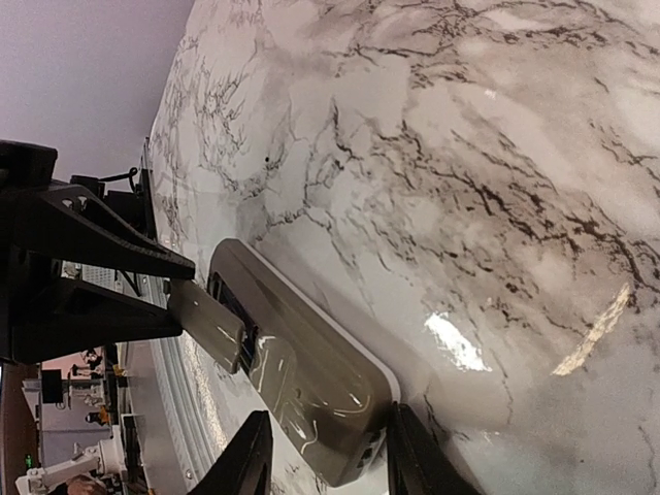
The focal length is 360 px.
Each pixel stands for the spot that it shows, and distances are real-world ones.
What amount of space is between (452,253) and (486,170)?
0.079 ft

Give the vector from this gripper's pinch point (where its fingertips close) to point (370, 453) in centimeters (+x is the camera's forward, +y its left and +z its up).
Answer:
(0.1, -1.3, -1.2)

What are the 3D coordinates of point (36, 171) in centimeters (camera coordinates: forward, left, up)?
(12.4, 13.0, 3.3)

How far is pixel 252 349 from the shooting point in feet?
0.43

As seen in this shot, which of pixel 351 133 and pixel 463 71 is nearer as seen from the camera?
pixel 463 71

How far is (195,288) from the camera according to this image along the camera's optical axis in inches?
5.64

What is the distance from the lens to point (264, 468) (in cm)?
8.7

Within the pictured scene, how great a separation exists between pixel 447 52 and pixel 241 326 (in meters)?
0.12

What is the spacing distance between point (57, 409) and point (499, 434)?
3702mm

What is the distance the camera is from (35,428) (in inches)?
86.94

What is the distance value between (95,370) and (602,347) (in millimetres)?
3586

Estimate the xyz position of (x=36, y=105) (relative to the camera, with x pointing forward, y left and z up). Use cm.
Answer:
(49.2, 54.6, 26.6)

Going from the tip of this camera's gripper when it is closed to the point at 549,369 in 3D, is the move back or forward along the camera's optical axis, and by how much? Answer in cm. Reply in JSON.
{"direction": "back", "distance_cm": 2.7}

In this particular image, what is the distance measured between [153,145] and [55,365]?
10.450 ft

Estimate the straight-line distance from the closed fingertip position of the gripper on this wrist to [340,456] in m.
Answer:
0.01

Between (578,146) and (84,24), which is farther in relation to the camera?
(84,24)

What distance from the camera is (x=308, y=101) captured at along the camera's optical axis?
6.13 inches

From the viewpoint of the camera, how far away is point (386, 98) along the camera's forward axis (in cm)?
11.5

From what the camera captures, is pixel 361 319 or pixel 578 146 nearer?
pixel 578 146

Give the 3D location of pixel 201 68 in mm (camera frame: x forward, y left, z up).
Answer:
(333, 128, 188)

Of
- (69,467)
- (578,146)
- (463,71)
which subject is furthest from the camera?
(69,467)

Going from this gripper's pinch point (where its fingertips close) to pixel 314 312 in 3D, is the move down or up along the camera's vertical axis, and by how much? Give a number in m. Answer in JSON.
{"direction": "up", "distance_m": 0.027}

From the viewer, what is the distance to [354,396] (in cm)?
9.3

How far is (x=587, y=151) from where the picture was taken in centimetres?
6.2

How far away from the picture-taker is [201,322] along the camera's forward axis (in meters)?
0.14

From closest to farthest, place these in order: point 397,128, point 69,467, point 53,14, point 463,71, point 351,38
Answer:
point 463,71
point 397,128
point 351,38
point 53,14
point 69,467

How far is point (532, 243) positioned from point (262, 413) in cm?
8.3
